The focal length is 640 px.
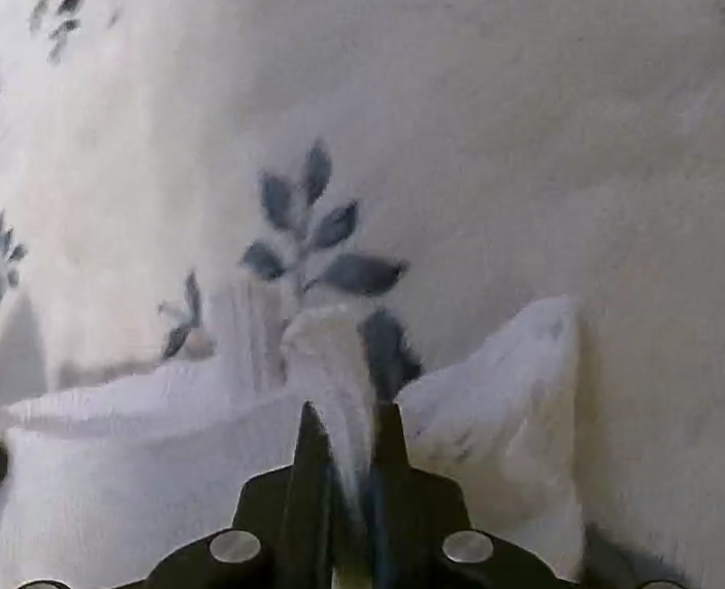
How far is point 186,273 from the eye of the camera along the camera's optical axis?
247mm

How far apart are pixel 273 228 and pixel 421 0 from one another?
91 mm

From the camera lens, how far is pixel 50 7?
318 mm

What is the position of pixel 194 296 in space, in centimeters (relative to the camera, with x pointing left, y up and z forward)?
(6.5, -0.1, 24.4)

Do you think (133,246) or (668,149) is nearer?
(668,149)

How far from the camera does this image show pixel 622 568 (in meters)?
0.151

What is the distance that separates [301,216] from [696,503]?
0.489 ft

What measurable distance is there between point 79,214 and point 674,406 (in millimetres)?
275

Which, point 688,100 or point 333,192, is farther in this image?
point 333,192

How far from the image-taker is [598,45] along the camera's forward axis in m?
0.148

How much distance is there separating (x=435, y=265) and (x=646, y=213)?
61mm

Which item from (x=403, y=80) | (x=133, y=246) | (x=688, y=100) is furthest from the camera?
(x=133, y=246)

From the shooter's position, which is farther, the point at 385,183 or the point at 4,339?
the point at 4,339

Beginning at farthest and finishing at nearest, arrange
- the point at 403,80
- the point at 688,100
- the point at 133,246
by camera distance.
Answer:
the point at 133,246
the point at 403,80
the point at 688,100

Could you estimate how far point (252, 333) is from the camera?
0.733ft

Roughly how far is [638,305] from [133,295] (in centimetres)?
20.8

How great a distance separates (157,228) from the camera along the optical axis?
0.258m

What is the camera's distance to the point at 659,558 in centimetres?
14.5

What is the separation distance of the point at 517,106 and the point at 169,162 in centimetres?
15.0

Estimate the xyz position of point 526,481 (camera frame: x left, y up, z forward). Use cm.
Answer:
(-4.2, -4.9, 15.8)

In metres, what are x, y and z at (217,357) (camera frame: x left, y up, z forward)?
(0.054, -0.024, 0.234)

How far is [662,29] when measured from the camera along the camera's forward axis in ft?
0.449

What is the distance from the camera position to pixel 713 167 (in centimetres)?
13.3
